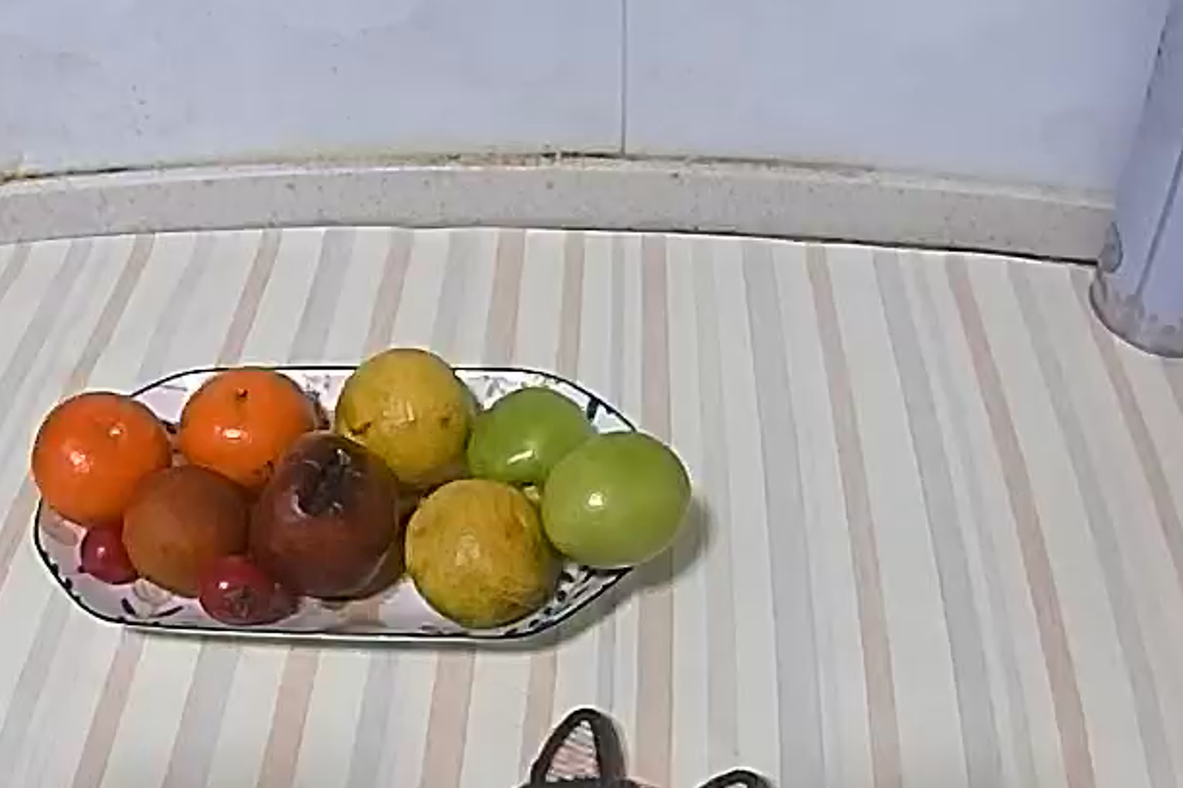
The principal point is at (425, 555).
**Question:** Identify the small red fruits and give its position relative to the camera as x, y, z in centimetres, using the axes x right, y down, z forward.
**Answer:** (-7.2, 0.8, 47.5)

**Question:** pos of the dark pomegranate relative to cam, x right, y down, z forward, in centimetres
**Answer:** (-3.8, -2.0, 46.5)

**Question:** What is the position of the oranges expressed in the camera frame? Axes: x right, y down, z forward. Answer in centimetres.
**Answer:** (-14.0, -5.1, 50.9)

